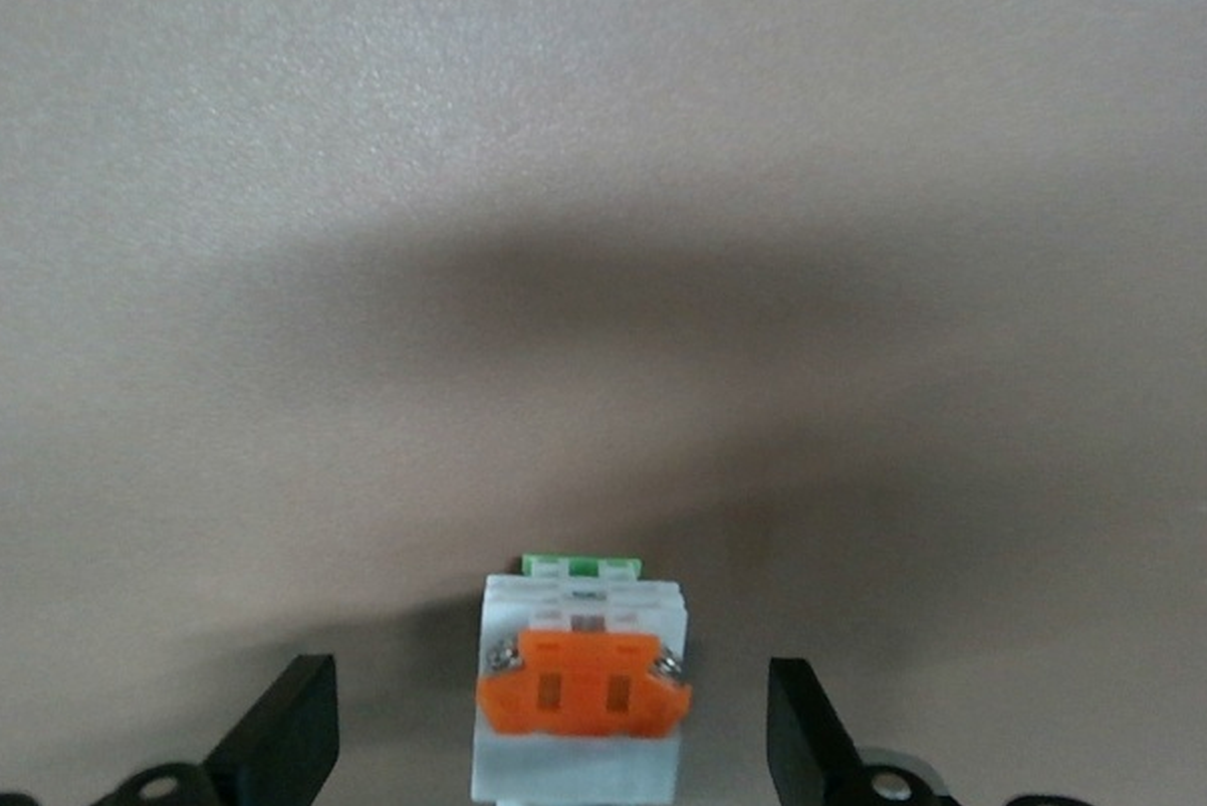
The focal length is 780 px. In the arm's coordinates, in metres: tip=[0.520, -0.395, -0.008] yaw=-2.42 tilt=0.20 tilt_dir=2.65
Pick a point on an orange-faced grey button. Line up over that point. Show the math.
Orange-faced grey button: at (581, 718)
Spot straight below the gripper: (553, 679)
Error right in the picture ~ 0.005 m
Error up in the picture ~ 0.009 m (measured parallel to the ground, though from here the point appears below the landing spot)
Picture right, in the arm's axes = (cos(yaw), sin(yaw)) = (cos(-2.42), sin(-2.42)) = (-0.751, -0.661)
Picture up, in the arm's axes = (-sin(yaw), cos(yaw)) = (0.661, -0.751)
Move = error right * picture right + error up * picture up = 0.005 * (-0.751, -0.661) + 0.009 * (0.661, -0.751) = (0.002, -0.010) m
Goal = tip + move = (0.520, -0.395) + (0.002, -0.010) = (0.522, -0.405) m
Length of the move = sqrt(0.002**2 + (-0.010)**2) = 0.010 m
Lined up already (within 0.02 m)? 0.010 < 0.02, so yes
